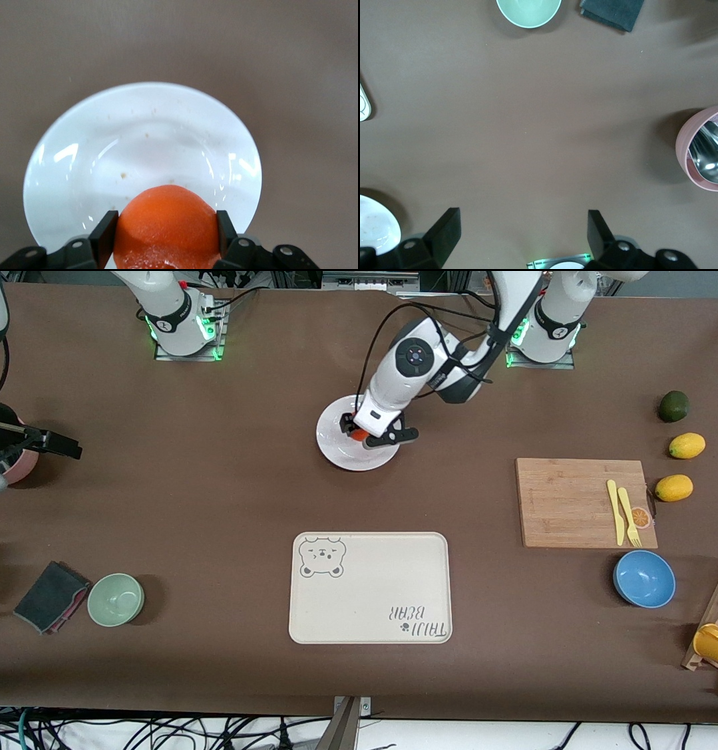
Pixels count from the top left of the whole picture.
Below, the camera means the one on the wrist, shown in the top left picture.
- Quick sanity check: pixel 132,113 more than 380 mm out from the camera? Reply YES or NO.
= NO
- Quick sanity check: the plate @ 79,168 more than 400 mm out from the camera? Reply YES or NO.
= NO
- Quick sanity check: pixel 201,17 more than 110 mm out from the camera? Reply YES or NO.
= YES
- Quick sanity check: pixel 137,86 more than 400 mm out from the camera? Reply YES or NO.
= NO
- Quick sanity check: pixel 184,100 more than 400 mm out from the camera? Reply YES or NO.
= NO
